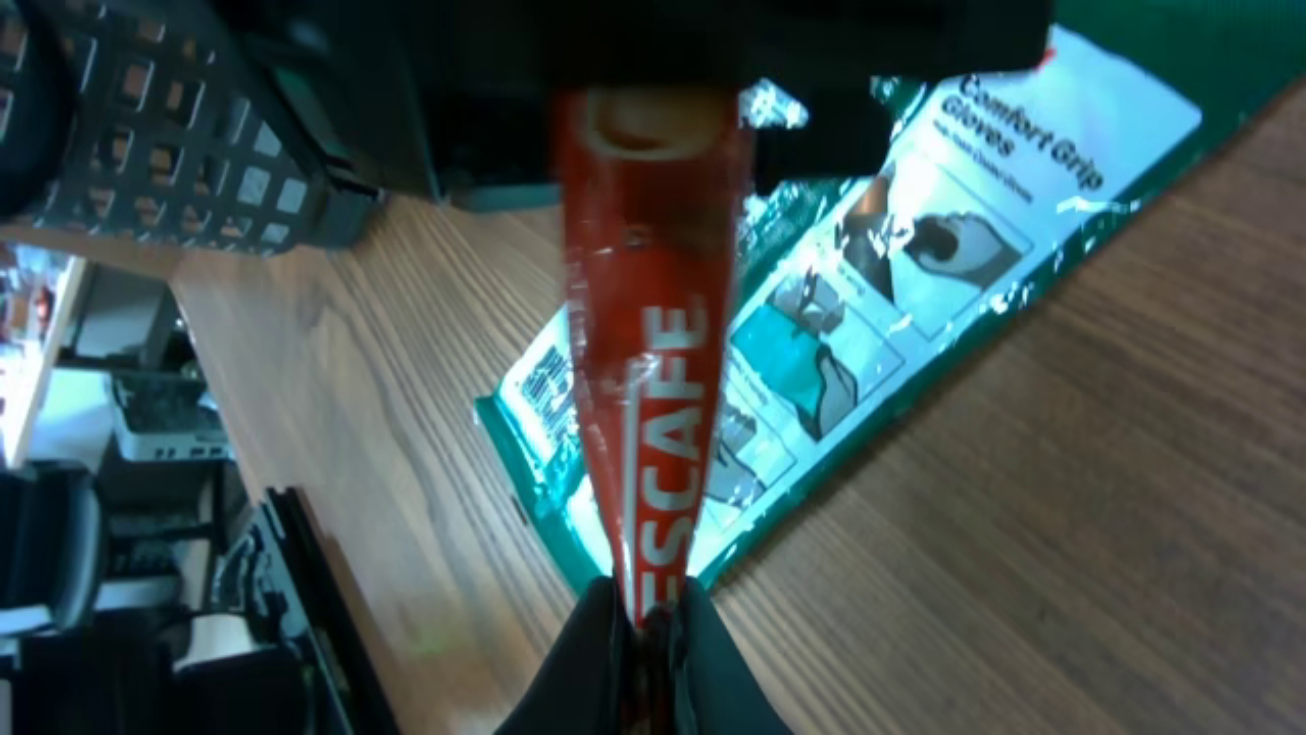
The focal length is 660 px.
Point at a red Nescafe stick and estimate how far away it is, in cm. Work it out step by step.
Position in the image: (649, 143)
Opposite edges: (653, 90), (653, 613)
Size in the image = 613 − 90 = 523 px
True size ≈ 5.6 cm
Depth = focal length × true size / size in the image = 660 × 5.6 / 523 = 7.1 cm
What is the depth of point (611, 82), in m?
0.06
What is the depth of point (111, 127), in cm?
32.9
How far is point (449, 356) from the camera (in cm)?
36.8
